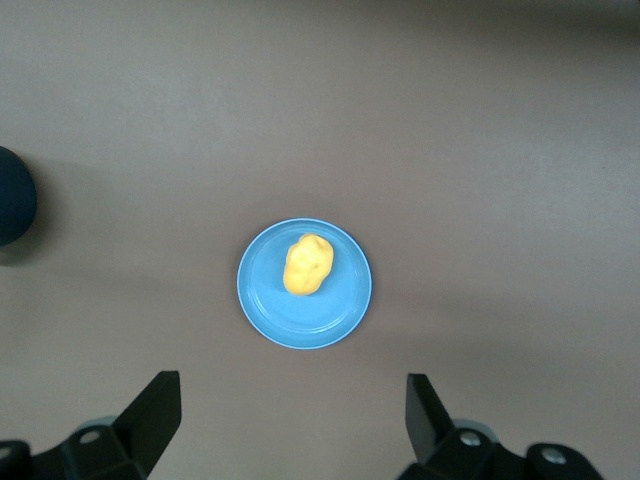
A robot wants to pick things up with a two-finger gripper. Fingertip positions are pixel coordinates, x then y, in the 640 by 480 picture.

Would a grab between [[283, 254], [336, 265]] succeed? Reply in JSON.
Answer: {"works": true}

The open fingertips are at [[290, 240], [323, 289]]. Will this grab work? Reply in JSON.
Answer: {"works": true}

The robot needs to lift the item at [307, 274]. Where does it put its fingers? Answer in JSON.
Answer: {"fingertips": [[280, 258], [338, 269]]}

